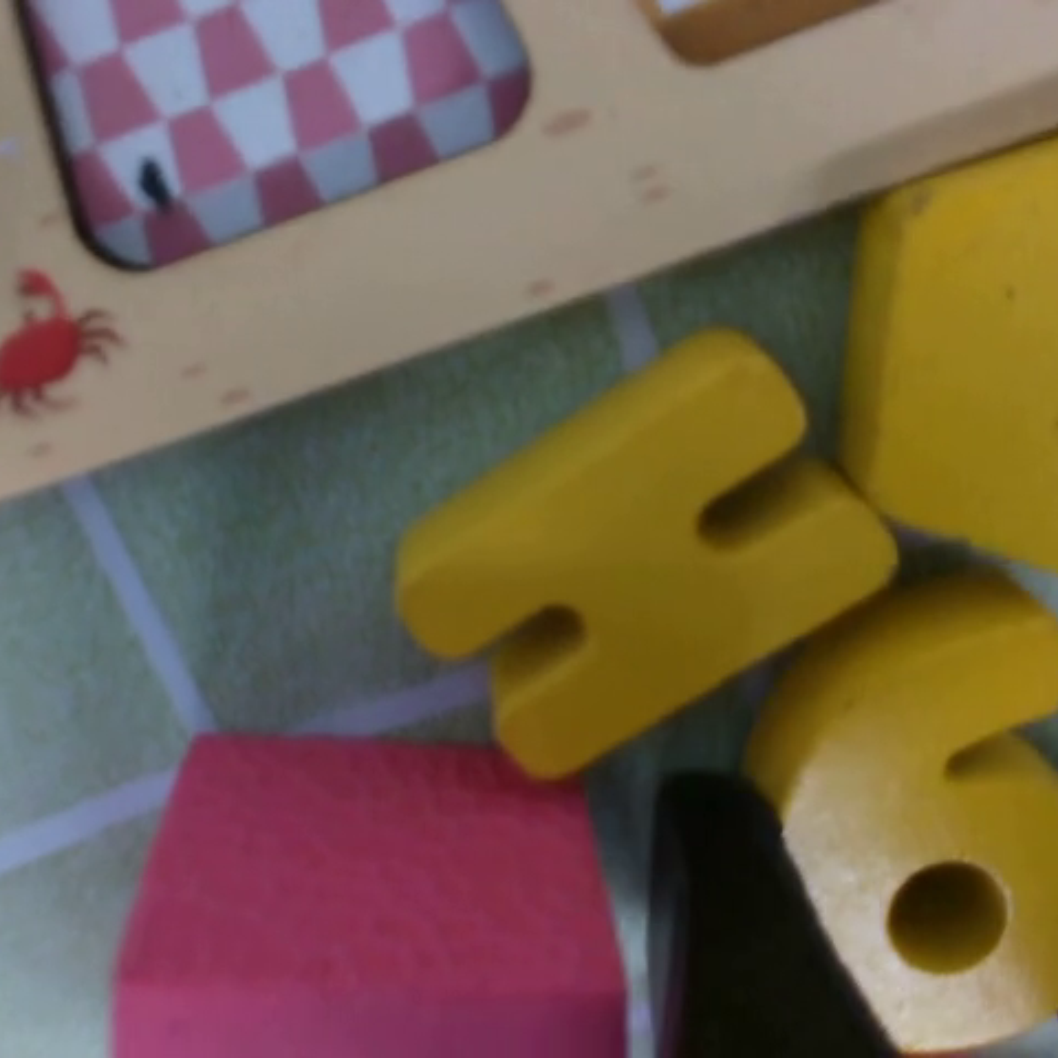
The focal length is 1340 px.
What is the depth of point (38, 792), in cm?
13.0
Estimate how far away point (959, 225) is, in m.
0.09
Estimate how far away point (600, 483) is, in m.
0.10
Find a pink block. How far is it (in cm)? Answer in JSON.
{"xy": [371, 900], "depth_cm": 9.7}
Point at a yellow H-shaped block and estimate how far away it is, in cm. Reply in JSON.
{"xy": [649, 556], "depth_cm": 10.2}
